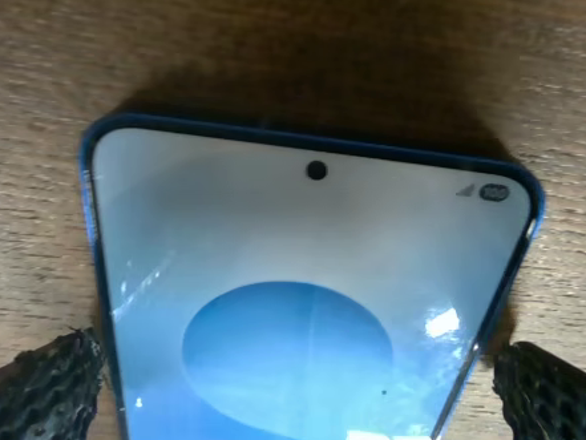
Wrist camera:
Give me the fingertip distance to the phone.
Close to 31 mm.
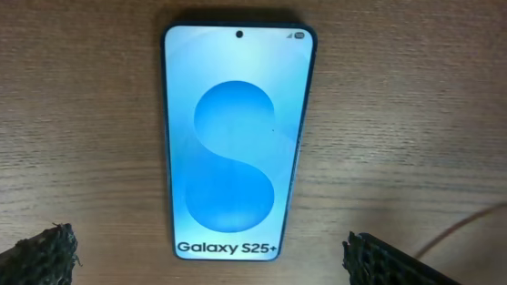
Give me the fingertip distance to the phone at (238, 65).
Close to 89 mm.
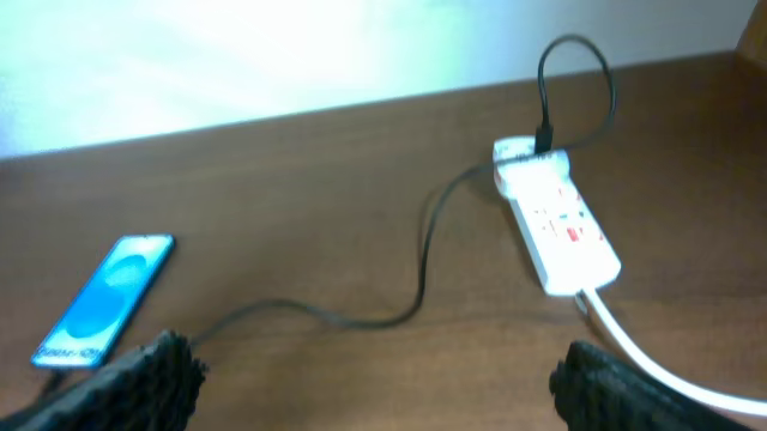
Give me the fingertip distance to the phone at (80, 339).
Close to 395 mm.
